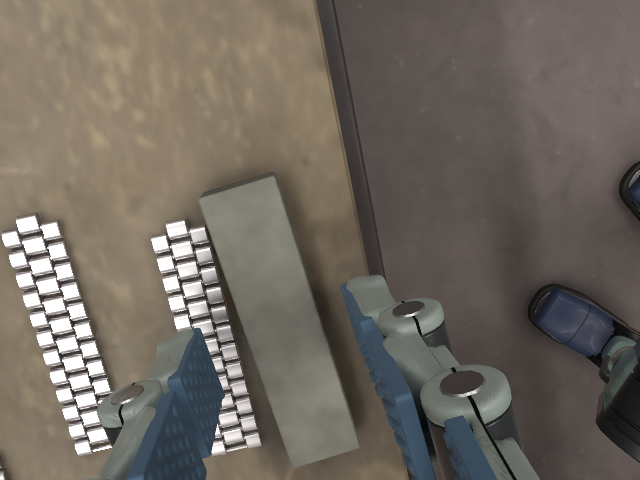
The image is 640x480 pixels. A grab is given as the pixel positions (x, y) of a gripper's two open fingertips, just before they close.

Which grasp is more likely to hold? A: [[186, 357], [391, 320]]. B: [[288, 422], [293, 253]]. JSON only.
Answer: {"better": "A", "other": "too_narrow"}

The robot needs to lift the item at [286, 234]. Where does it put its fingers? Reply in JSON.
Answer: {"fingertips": [[216, 340], [351, 299]]}

